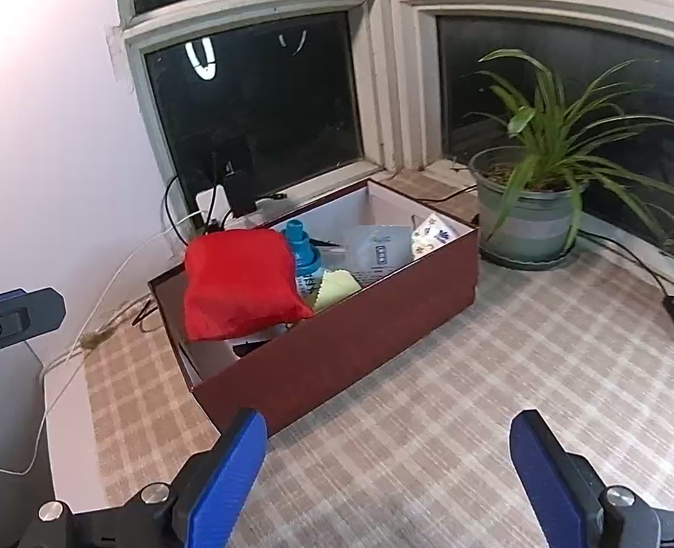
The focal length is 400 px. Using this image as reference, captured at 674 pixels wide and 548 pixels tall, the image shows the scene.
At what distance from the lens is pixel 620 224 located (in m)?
0.47

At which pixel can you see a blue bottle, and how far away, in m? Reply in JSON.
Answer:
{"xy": [305, 255], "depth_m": 0.400}

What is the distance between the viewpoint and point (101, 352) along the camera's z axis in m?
0.48

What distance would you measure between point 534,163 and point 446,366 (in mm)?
226

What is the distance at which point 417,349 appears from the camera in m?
0.40

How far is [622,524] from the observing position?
5.1cm

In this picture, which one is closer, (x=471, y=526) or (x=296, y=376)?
(x=471, y=526)

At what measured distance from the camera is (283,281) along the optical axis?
32.3 centimetres

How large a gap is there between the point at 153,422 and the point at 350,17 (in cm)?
68.4

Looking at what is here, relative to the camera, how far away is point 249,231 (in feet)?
1.21

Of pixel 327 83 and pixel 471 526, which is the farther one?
pixel 327 83

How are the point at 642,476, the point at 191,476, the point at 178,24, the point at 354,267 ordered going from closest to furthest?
the point at 191,476
the point at 642,476
the point at 354,267
the point at 178,24

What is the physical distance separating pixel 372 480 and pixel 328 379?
10.1cm

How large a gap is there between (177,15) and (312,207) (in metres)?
0.33

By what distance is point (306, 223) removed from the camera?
487 millimetres

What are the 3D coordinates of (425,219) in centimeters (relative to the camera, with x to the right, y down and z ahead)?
(10.1, -6.3, 44.6)

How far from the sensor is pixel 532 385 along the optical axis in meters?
0.34

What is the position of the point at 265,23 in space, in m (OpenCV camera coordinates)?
(-0.125, -0.401, 0.539)
